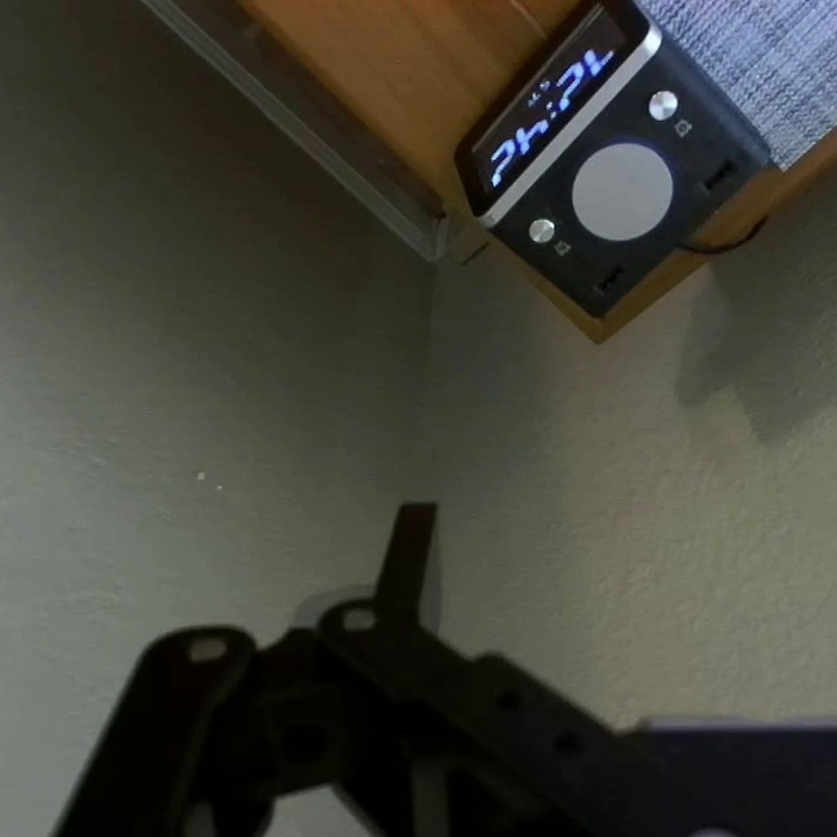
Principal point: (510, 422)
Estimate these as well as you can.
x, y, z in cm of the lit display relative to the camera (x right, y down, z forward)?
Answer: [1.3, -12.5, 34.3]
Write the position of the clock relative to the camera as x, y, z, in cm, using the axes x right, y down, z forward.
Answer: [7.1, -9.6, 33.1]
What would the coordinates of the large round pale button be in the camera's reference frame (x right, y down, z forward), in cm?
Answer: [4.4, -9.0, 33.2]
